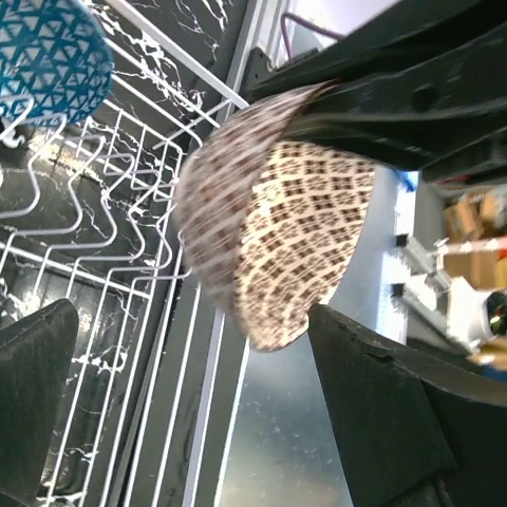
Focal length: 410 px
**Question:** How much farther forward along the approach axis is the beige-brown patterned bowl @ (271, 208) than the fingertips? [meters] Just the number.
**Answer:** 0.074

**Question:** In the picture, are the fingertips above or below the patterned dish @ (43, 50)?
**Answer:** Below.

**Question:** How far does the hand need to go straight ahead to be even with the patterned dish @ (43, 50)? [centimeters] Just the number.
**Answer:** 25.8

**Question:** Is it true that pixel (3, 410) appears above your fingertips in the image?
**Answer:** No.

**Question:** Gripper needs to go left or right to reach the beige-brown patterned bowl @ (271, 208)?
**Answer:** right

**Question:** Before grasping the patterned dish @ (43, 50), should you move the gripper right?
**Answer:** No.

